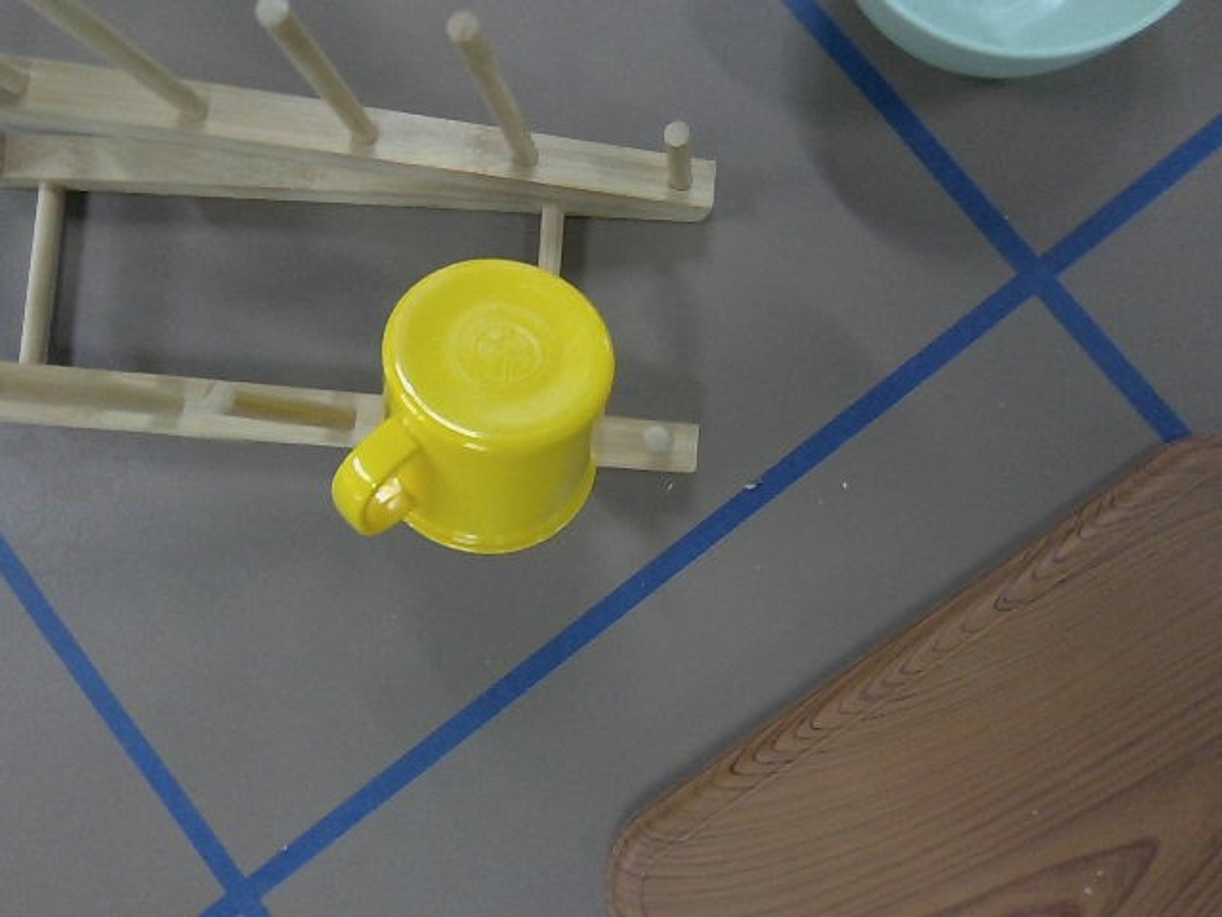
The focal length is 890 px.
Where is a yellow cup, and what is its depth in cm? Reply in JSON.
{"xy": [499, 362], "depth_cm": 24.8}
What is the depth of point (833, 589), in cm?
34.0
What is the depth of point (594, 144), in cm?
32.7
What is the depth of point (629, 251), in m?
0.35
